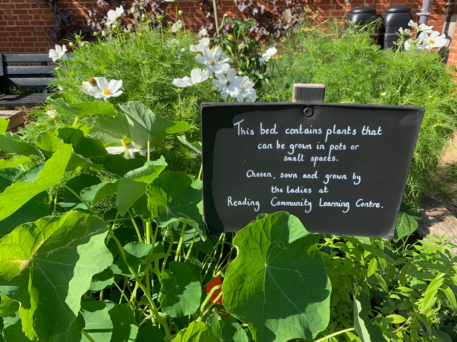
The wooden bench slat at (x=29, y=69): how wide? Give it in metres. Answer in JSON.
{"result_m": 0.07}
